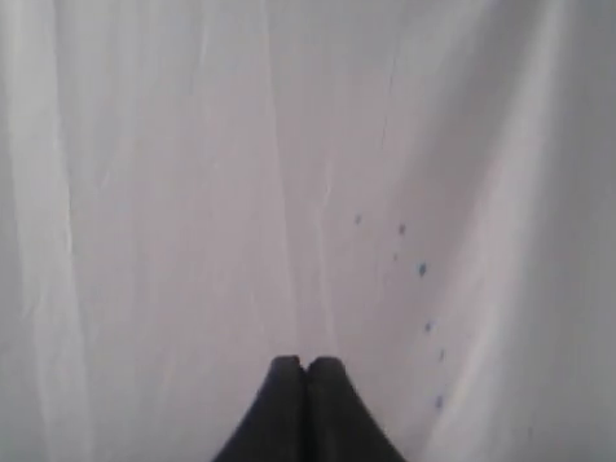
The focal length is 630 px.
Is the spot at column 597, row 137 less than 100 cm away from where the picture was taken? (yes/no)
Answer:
yes
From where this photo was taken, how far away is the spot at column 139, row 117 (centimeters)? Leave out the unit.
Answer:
77.7
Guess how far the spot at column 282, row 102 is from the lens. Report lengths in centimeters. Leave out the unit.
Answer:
77.4
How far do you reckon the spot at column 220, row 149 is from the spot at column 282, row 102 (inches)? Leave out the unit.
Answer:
3.7
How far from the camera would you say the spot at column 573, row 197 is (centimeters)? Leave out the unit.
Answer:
78.0
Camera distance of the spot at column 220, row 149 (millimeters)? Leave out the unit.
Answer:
778
